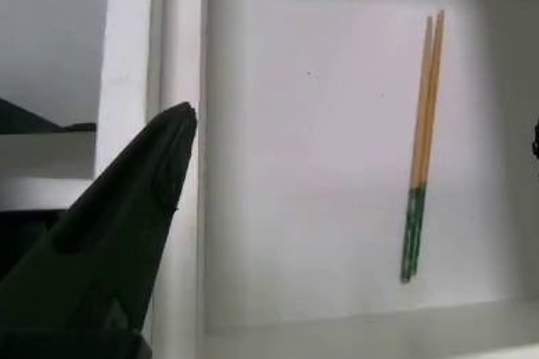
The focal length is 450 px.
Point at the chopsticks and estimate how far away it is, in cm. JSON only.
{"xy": [420, 143], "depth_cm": 37.6}
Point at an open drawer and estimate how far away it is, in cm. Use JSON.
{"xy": [182, 88], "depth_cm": 21.5}
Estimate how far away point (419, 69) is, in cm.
39.4
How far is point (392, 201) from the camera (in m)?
0.361
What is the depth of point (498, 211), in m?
0.376
